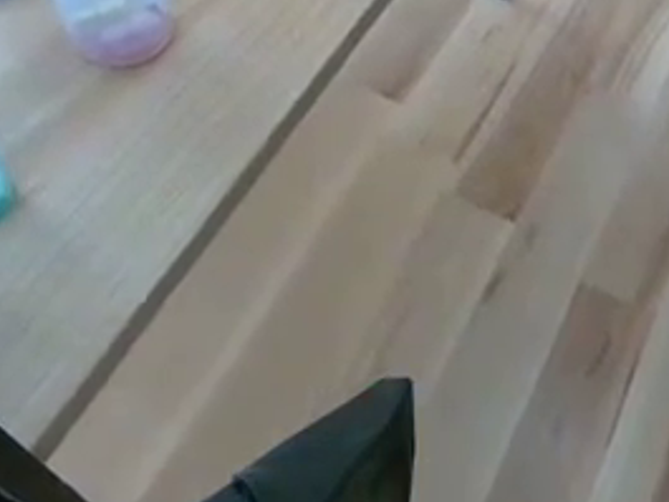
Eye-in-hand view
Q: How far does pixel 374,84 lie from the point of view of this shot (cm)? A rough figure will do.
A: Its depth is about 49 cm.
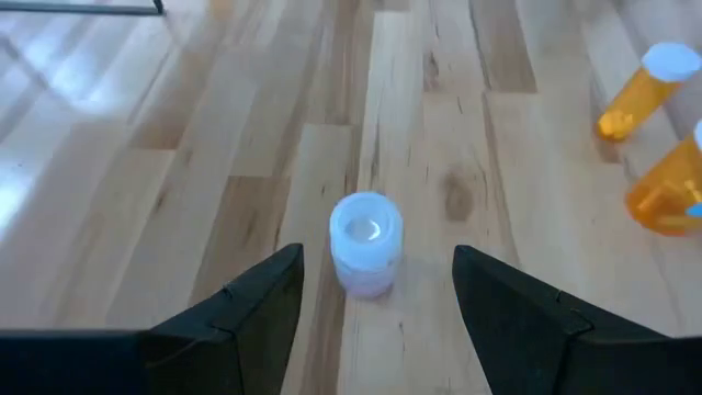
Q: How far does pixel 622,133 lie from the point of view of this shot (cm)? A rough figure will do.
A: Its depth is about 24 cm.
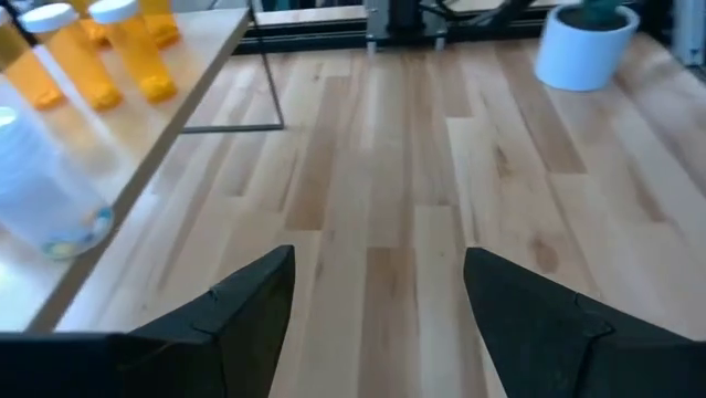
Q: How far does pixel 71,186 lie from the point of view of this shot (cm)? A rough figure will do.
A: Its depth is about 16 cm.
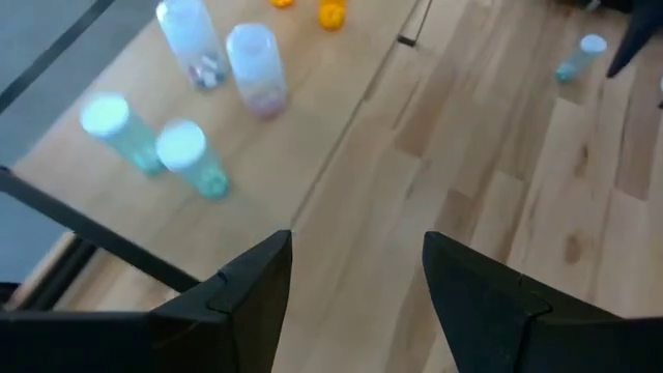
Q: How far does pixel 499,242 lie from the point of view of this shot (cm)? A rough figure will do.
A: Its depth is about 38 cm.
